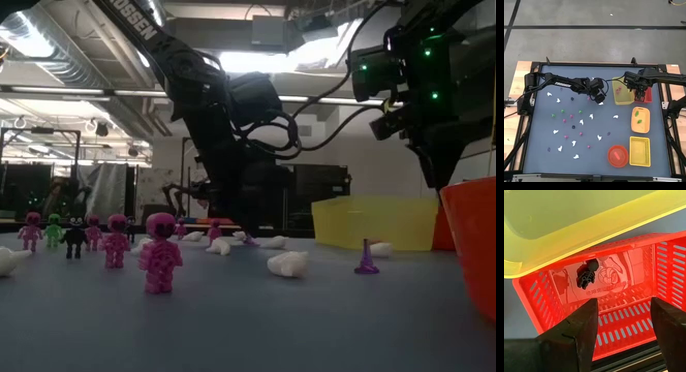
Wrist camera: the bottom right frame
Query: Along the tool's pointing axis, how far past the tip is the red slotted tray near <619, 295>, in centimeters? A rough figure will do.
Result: 10
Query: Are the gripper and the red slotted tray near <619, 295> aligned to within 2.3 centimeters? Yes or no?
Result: no
